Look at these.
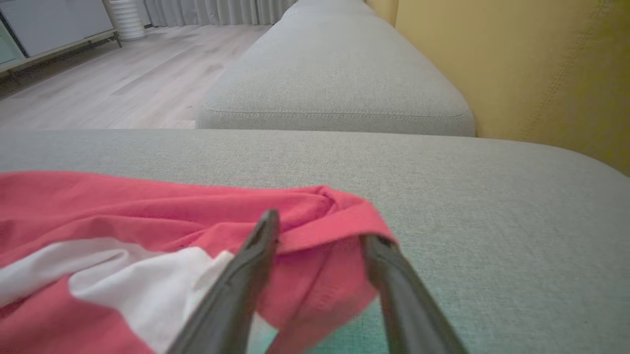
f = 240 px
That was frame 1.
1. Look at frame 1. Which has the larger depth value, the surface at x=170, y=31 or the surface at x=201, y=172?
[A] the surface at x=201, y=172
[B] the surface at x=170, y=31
B
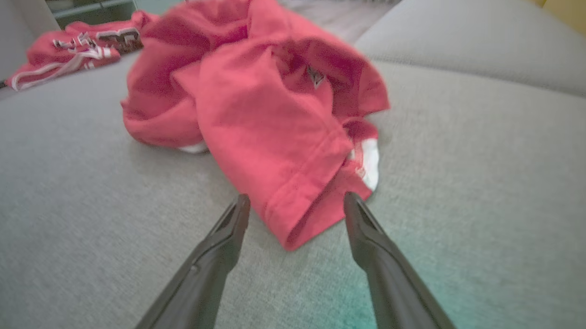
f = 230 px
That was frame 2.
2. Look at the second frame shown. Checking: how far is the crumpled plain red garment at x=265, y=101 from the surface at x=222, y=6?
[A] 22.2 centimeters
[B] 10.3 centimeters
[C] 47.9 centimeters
B
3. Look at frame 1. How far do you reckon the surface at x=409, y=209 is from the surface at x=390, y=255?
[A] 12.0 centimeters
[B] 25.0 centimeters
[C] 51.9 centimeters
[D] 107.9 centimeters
A
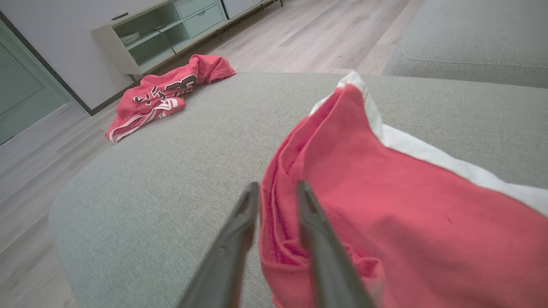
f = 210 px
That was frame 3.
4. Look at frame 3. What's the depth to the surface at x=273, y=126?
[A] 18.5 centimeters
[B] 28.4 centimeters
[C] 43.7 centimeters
B
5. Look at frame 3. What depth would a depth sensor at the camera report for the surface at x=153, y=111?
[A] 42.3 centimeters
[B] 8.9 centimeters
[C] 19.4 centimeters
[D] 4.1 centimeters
A
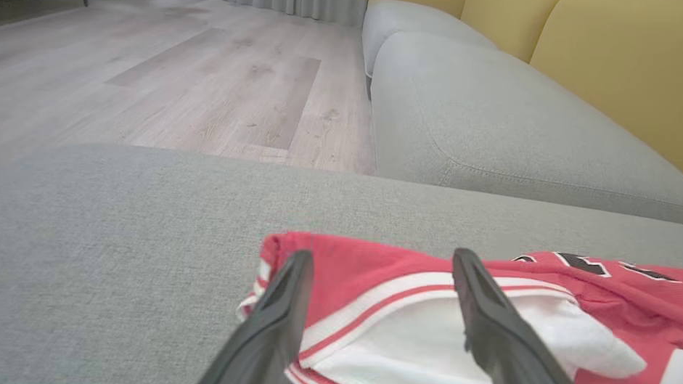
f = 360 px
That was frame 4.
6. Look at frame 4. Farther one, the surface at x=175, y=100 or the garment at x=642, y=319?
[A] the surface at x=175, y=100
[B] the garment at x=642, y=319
A
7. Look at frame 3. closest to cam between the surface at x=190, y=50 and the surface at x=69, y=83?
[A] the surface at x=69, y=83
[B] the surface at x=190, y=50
A
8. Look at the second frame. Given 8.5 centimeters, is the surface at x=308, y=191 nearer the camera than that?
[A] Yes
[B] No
B
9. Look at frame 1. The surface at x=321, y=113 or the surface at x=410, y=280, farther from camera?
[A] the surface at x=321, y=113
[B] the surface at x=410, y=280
A
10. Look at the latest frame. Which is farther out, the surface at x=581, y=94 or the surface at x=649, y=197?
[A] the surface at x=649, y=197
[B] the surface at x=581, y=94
B
